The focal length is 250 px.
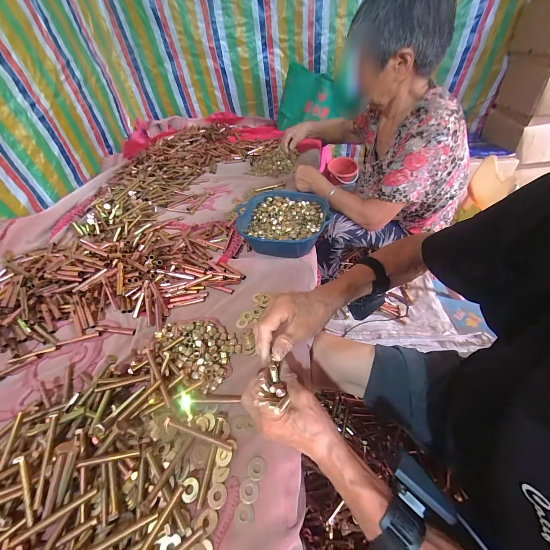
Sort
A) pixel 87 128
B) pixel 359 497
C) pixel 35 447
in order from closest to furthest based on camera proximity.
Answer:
pixel 359 497 → pixel 35 447 → pixel 87 128

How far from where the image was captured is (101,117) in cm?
106.8

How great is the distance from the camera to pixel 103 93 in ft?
3.55

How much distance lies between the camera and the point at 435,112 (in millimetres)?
577

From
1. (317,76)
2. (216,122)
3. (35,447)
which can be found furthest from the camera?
(216,122)

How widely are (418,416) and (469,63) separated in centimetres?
148.6

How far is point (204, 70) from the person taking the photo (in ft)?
3.67

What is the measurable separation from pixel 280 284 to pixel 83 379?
41.2 centimetres

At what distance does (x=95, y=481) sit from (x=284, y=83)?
60.11 inches

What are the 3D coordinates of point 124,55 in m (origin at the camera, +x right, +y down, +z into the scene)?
(-0.661, -0.966, 1.095)

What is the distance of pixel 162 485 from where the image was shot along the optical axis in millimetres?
312

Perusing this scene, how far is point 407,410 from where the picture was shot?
0.50 m

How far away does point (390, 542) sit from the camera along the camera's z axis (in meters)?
0.25

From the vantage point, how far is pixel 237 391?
1.349 feet

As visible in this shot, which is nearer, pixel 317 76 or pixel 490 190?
pixel 490 190

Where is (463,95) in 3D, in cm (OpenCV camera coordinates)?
(89.5, -85.3, 118.2)

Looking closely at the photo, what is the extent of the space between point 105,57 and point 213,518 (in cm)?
156.7

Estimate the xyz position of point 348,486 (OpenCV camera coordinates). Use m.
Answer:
(0.083, 0.239, 0.281)

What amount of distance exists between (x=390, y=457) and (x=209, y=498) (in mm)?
442

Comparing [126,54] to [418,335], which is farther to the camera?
[126,54]

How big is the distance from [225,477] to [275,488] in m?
0.07

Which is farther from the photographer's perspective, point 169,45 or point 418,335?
point 169,45

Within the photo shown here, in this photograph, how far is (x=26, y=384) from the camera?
43.9 cm
